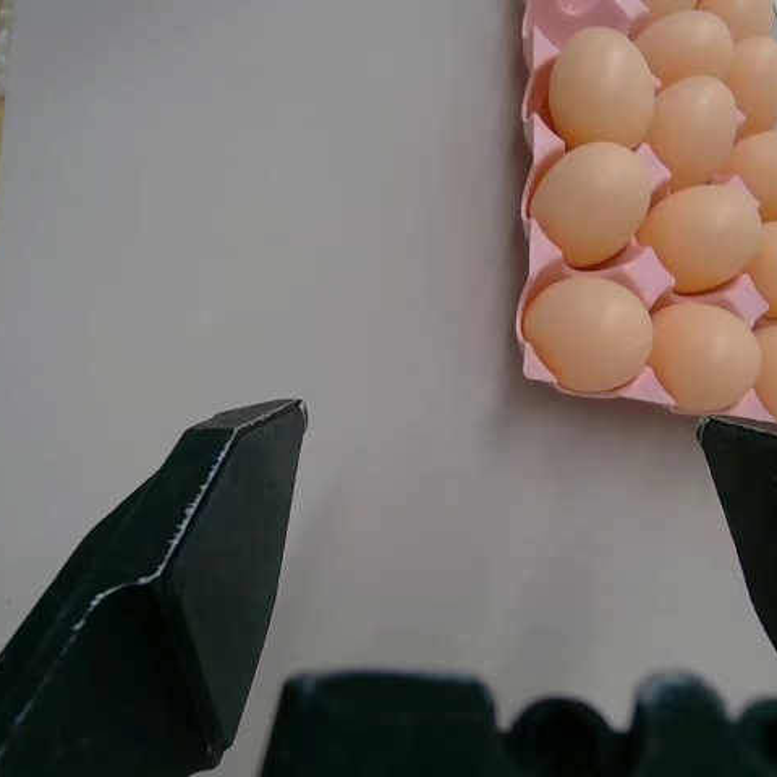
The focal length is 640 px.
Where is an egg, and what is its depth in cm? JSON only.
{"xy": [588, 331], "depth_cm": 20.1}
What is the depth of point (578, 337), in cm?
20.1
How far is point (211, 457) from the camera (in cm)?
6.8
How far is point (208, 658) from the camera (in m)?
0.063
